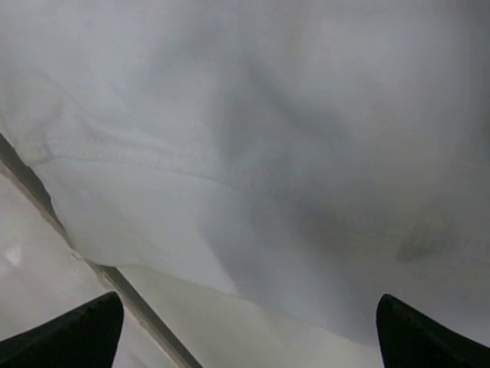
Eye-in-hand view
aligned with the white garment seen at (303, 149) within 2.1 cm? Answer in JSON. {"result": false}
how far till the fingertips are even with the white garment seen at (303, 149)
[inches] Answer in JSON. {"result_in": 1.5}
